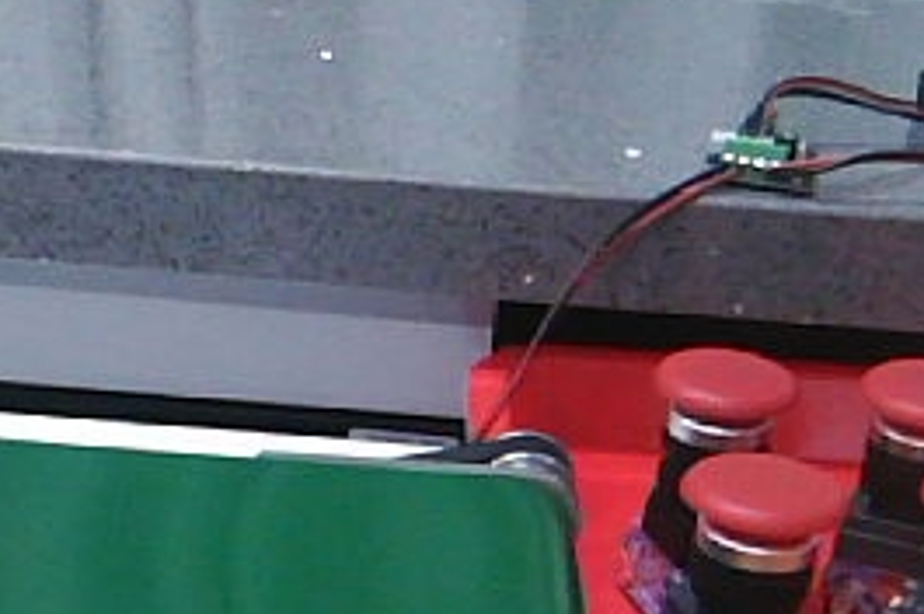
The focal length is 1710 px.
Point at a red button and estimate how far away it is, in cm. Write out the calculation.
Position in the image: (754, 497)
Endpoints: (685, 500), (845, 500)
Span in the image = 845 − 685 = 160 px
Real span ≈ 3.7 cm
Depth = focal length × real span ÷ span in the image = 1710 × 3.7 ÷ 160 = 39.5 cm
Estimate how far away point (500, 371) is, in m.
0.58
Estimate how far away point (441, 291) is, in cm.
56.7
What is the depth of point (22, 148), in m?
0.56
